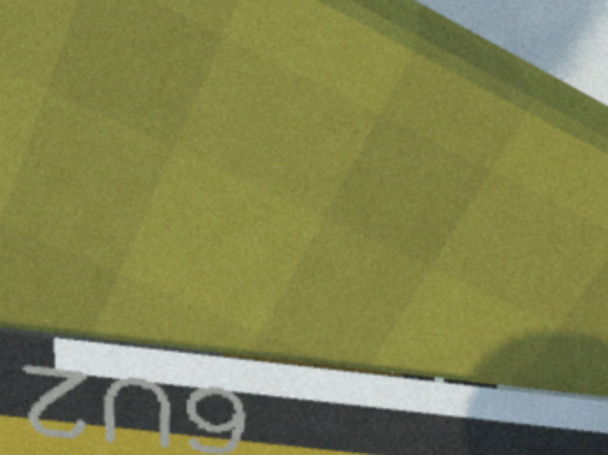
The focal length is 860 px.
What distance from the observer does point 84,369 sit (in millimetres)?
164

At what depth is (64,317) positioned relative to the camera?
16.1cm

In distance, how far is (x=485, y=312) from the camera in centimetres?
15.1

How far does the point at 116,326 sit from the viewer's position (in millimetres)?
160

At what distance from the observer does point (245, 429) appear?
16.7cm

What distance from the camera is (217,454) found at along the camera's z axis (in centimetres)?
17.0

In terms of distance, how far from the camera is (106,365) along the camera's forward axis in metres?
0.16

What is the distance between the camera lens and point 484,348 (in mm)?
154

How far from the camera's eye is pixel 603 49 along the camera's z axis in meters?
1.02
